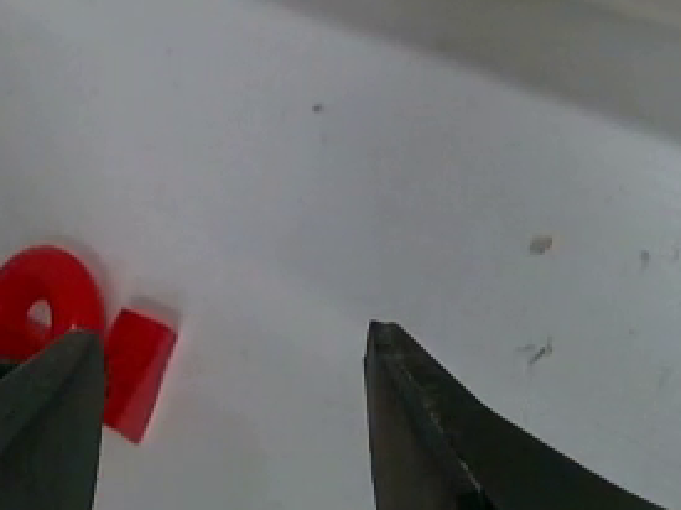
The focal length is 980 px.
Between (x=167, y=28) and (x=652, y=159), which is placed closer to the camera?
(x=652, y=159)

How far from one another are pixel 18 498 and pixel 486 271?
171 millimetres

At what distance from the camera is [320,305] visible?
0.27m

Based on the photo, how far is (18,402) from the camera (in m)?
0.11

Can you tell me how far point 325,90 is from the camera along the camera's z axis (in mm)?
269

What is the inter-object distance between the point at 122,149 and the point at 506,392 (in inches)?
5.08

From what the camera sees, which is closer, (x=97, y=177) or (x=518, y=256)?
(x=518, y=256)

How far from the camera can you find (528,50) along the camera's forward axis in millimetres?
254

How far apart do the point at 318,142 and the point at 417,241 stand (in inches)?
1.53

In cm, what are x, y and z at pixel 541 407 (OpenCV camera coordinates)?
(4.9, 3.8, 24.8)

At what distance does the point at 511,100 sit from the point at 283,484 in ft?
0.39

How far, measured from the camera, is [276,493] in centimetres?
26.6

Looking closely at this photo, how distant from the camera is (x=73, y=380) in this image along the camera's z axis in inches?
4.95

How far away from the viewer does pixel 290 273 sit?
26.8cm

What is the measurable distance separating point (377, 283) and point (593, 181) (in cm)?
6.0

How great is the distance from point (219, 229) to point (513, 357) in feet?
0.29

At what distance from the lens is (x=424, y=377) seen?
12.1 cm

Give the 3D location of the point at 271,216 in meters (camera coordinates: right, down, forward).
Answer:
(-0.020, -0.011, 0.271)

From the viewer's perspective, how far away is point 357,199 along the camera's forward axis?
0.26 m

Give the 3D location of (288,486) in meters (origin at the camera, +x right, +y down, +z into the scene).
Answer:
(-0.014, 0.062, 0.265)

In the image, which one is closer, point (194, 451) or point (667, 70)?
point (667, 70)

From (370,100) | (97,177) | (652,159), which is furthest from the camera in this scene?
(97,177)

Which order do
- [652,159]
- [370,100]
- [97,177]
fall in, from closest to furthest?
1. [652,159]
2. [370,100]
3. [97,177]
